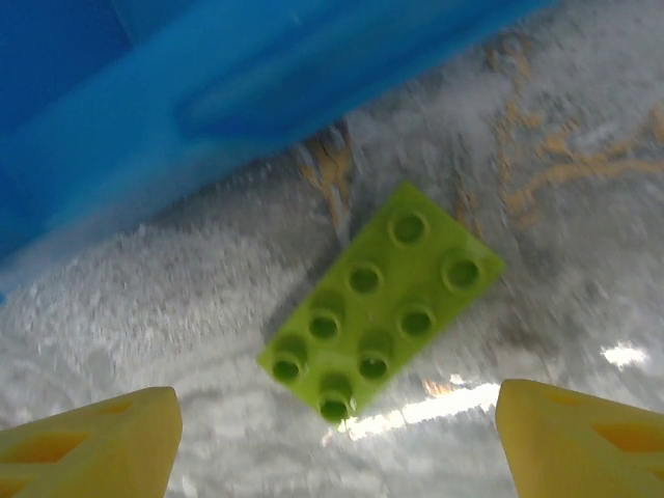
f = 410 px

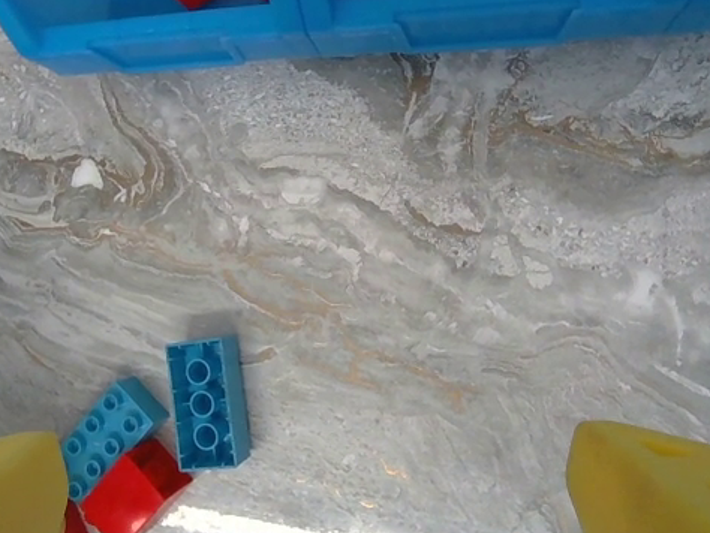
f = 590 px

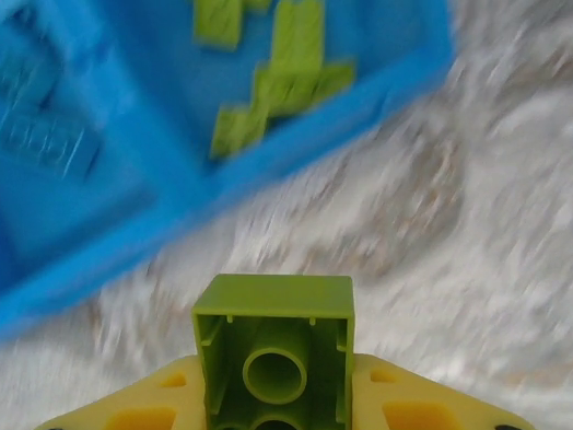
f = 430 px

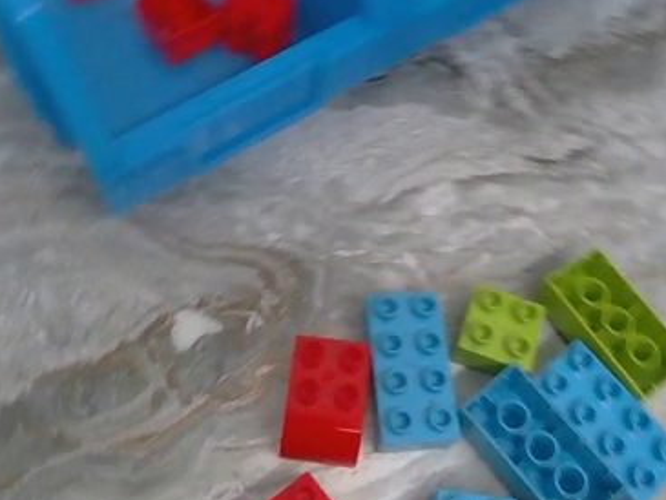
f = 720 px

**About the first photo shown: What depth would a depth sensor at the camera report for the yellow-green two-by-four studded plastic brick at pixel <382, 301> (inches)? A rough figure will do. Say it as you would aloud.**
Four inches

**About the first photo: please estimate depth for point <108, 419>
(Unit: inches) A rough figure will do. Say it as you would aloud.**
Three inches

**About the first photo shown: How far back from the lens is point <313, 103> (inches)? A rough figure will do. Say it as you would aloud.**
Three inches

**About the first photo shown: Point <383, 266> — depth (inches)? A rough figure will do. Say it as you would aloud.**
Four inches

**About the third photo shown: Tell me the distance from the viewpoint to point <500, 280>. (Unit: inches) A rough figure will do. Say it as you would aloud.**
Ten inches

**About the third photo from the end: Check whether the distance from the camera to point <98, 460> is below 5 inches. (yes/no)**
No

